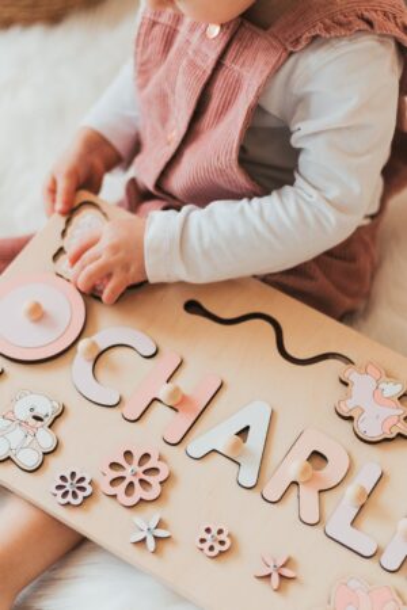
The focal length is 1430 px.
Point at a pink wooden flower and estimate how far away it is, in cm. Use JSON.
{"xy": [134, 475], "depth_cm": 105.0}
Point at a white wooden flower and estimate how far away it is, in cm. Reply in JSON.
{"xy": [149, 532], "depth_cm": 102.7}
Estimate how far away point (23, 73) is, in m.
1.432
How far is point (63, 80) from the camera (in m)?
1.425
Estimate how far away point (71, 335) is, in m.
1.110
